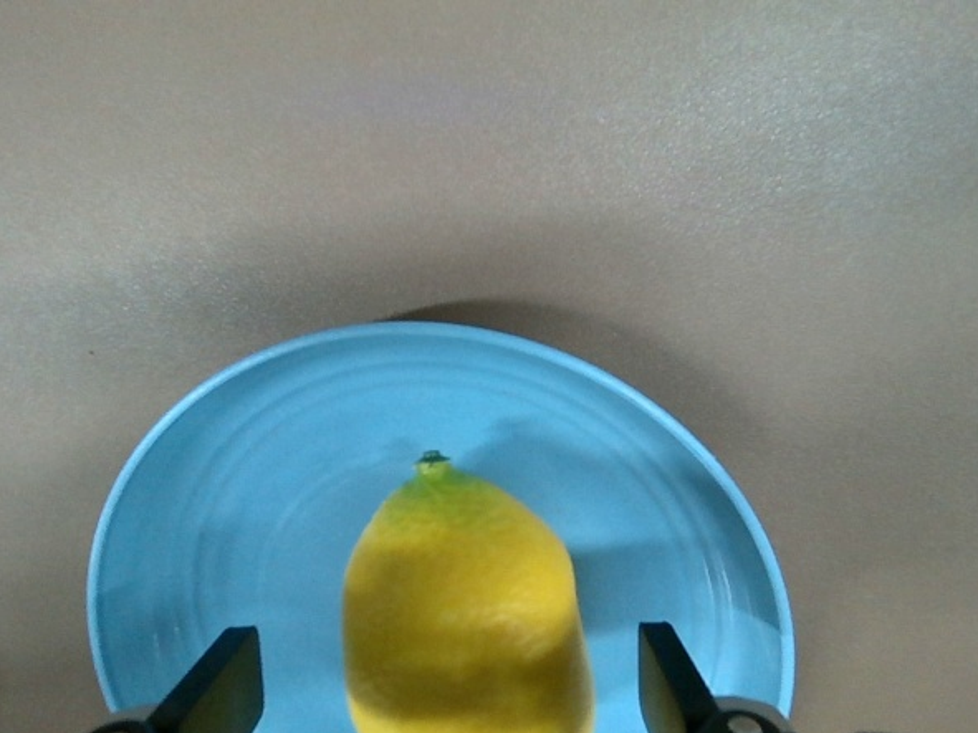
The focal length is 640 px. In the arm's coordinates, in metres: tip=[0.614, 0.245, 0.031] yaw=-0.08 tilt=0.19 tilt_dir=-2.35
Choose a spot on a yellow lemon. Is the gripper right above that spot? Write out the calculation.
Yellow lemon: pixel (465, 637)
Where the gripper would land: (451, 632)
Error right in the image ≈ 0.009 m
Error up in the image ≈ 0.018 m
Image right, in the arm's axes = (cos(yaw), sin(yaw)) = (cos(-0.08), sin(-0.08)) = (0.997, -0.080)
Image up, in the arm's axes = (-sin(yaw), cos(yaw)) = (0.080, 0.997)
Move = error right × image right + error up × image up = 0.009 × (0.997, -0.080) + 0.018 × (0.080, 0.997) = (0.010, 0.017) m
New position = tip + move = (0.614, 0.245) + (0.010, 0.017) = (0.624, 0.262) m
Length of the move = √(0.010² + 0.017²) = 0.01972 m
Lined up (within 0.02 m)? 0.01972 < 0.02, so yes
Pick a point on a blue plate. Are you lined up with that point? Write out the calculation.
Blue plate: pixel (225, 495)
Where the gripper would land: (451, 632)
Error right in the image ≈ -0.070 m
Error up in the image ≈ 0.025 m
Image right, in the arm's axes = (cos(yaw), sin(yaw)) = (cos(-0.08), sin(-0.08)) = (0.997, -0.080)
Image up, in the arm's axes = (-sin(yaw), cos(yaw)) = (0.080, 0.997)
Move = error right × image right + error up × image up = -0.070 × (0.997, -0.080) + 0.025 × (0.080, 0.997) = (-0.068, 0.031) m
New position = tip + move = (0.614, 0.245) + (-0.068, 0.031) = (0.546, 0.276) m
Length of the move = √((-0.068)² + 0.031²) = 0.075 m
Lined up (within 0.02 m)? 0.075 ≥ 0.02, so no
